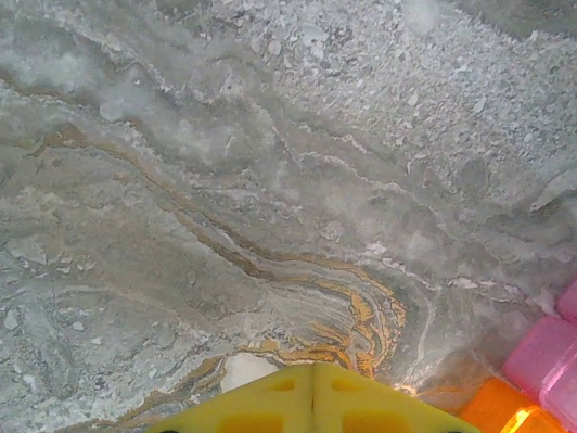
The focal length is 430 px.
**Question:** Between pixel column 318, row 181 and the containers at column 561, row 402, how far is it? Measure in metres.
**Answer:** About 0.099m

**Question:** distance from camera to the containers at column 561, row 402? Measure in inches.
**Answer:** About 4.8in

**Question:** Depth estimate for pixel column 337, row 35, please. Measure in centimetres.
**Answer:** About 13.1cm

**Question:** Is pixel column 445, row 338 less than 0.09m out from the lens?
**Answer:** No

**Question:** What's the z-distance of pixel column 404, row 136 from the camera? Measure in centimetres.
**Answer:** About 13.5cm

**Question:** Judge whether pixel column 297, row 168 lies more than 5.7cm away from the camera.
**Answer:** Yes

